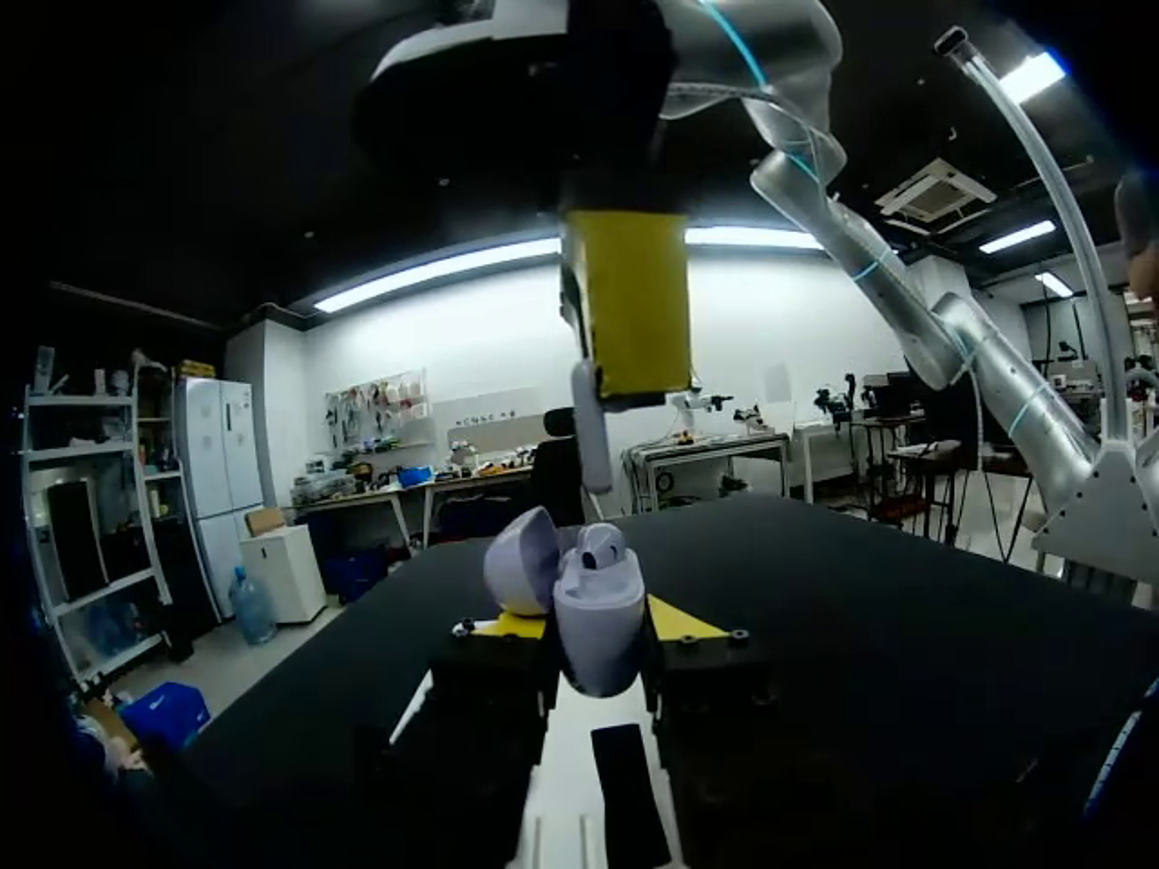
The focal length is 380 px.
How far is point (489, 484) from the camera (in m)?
2.694
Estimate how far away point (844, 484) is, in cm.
326.4
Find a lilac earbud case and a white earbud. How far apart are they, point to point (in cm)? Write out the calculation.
Lilac earbud case: pixel (598, 625), depth: about 8.6 cm
White earbud: pixel (593, 429), depth: about 8.6 cm
Gap in the image plane: about 4.7 cm
Depth gap = 8.6 - 8.6 = 0.0 cm
Total distance = sqrt(gap in the image plane^2 + depth gap^2) = sqrt(4.7^2 + 0.0^2) = 4.7 cm
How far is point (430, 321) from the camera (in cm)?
306.7
